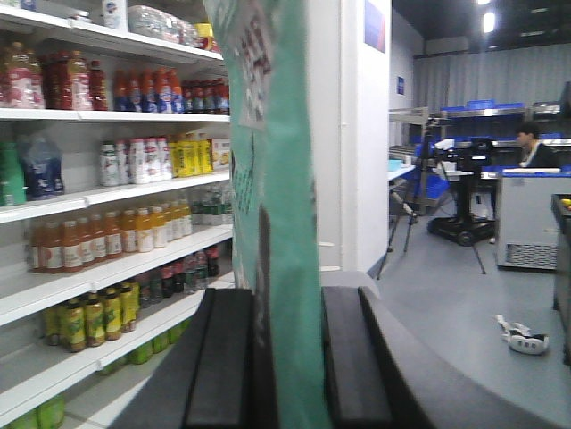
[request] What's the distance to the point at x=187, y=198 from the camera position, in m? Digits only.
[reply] 2.34
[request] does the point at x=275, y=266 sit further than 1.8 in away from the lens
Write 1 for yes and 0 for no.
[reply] 1
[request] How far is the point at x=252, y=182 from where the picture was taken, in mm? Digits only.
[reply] 113
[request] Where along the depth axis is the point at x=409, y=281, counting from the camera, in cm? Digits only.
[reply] 340
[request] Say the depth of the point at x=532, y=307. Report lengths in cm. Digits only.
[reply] 283
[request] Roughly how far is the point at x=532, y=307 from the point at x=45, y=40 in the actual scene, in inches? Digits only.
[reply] 118
